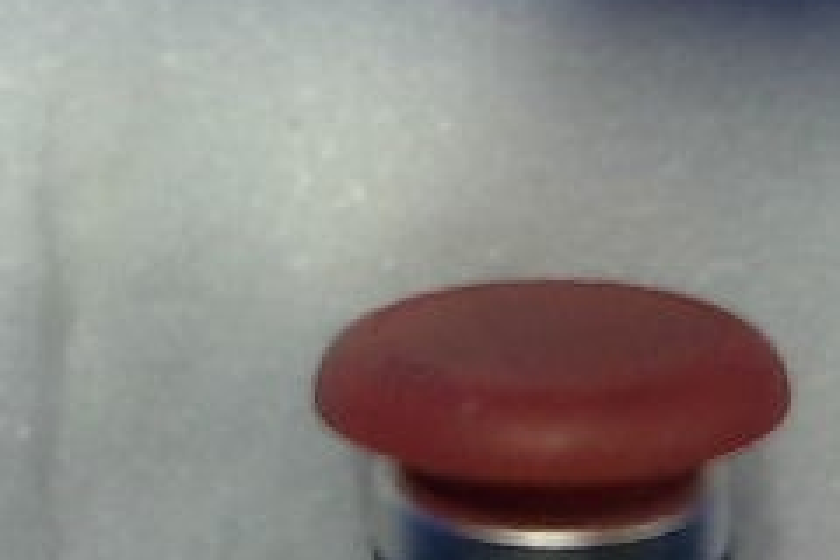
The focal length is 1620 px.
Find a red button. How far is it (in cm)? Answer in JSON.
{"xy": [551, 379], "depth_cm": 13.1}
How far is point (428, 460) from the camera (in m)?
0.131
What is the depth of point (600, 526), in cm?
13.0
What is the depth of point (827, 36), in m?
0.155
